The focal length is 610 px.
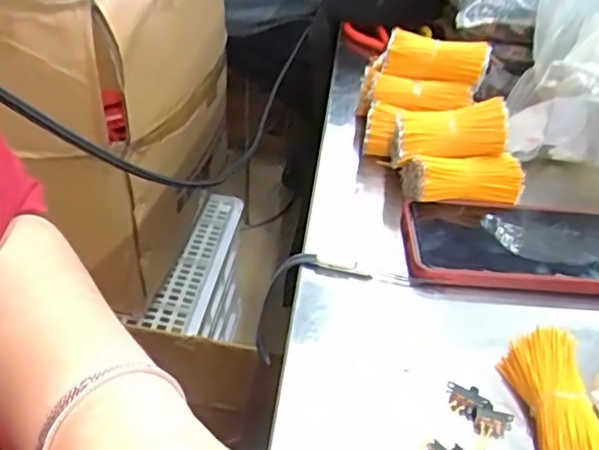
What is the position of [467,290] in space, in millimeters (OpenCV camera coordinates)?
(108, 42, 391)

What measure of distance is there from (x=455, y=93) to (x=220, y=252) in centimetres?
65.8

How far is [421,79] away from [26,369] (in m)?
0.376

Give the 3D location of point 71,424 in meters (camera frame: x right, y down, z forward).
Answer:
(-0.085, 0.074, 0.225)

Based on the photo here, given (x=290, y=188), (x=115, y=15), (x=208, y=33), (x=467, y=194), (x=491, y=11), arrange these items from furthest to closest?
(x=290, y=188)
(x=208, y=33)
(x=115, y=15)
(x=491, y=11)
(x=467, y=194)

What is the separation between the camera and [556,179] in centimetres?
53.0

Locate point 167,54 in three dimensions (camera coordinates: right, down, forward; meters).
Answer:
(-0.165, -0.212, 0.755)

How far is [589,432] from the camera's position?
28.7cm

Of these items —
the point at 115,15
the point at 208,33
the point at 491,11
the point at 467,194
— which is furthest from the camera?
the point at 208,33

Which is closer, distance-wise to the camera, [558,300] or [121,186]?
[558,300]

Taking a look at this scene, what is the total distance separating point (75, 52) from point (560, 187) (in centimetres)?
50.0

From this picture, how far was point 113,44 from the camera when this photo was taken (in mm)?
649

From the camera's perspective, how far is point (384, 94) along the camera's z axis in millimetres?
500

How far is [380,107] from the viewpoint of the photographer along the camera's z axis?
49.5 cm

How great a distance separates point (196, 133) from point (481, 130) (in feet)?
1.922

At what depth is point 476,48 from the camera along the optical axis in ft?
1.642

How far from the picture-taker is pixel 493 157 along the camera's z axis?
0.455 metres

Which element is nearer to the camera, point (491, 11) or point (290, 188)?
point (491, 11)

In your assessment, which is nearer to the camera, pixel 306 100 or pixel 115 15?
pixel 115 15

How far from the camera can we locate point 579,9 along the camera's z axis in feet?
1.658

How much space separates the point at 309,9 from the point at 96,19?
61.6 cm

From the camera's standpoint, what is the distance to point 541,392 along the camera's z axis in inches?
12.06

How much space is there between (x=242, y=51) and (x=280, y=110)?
0.202m
